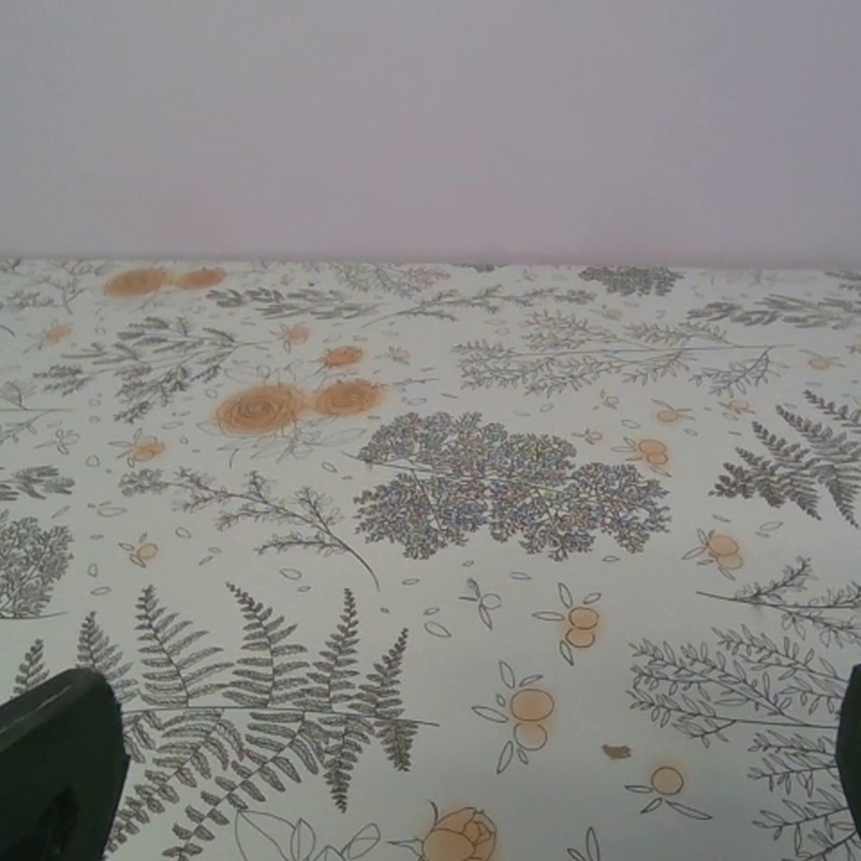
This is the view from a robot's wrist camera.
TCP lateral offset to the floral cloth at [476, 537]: Left 0.5 centimeters
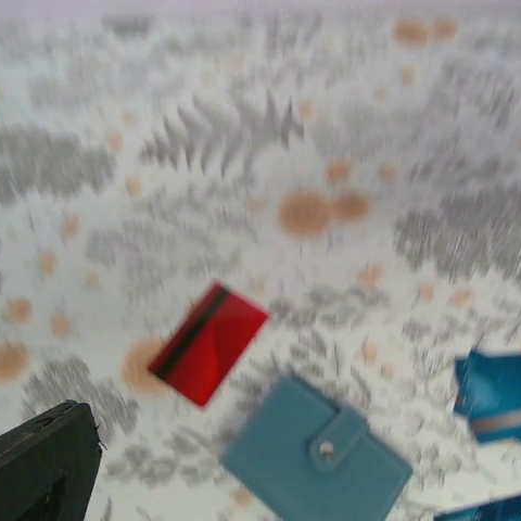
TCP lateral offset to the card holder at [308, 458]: Left 0.4 centimeters
